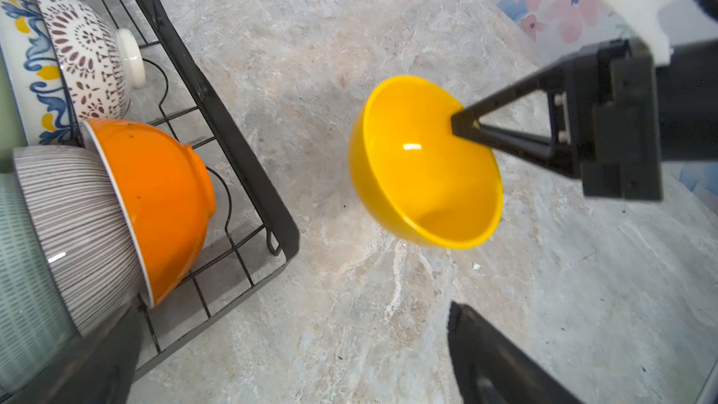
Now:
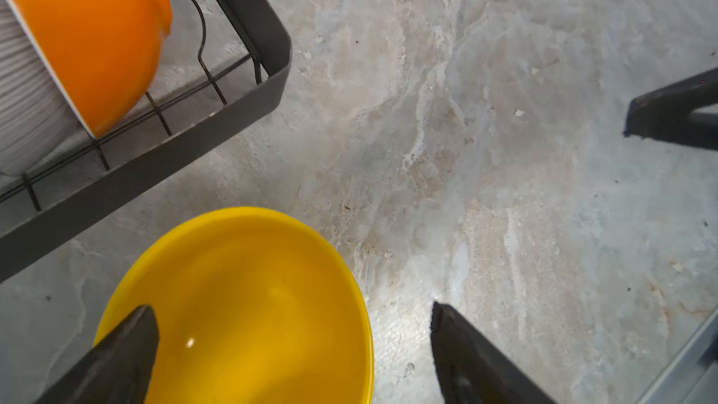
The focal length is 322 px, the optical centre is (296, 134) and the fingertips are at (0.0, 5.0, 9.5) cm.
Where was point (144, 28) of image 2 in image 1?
[199, 224]
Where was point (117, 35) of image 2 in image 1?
[185, 239]
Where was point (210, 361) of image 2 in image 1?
out of view
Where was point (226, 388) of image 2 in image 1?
out of view
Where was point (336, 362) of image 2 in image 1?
out of view
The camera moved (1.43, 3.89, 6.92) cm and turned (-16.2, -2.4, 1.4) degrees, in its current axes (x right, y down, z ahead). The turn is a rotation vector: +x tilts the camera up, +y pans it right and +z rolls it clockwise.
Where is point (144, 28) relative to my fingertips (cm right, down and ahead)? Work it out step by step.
Same point in image 1: (199, 224)
Lens distortion: small, but non-square pixels can throw off triangulation
Estimated depth ~ 13.4 cm
Right of the camera ~ -6.3 cm
Down from the camera ~ -4.1 cm
From the fingertips = (right, down, depth) - fingertips = (-6.3, -4.1, 13.4) - (0.0, 5.0, 9.5) = (-6.3, -9.1, 3.9) cm
Would the fingertips close on that exact spot? no
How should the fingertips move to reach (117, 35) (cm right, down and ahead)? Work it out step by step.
Same point in image 1: (185, 239)
Lens distortion: small, but non-square pixels can throw off triangulation
Estimated depth ~ 12.2 cm
Right of the camera ~ -6.8 cm
Down from the camera ~ -3.5 cm
From the fingertips = (right, down, depth) - fingertips = (-6.8, -3.5, 12.2) - (0.0, 5.0, 9.5) = (-6.8, -8.5, 2.7) cm
Would the fingertips close on that exact spot? no
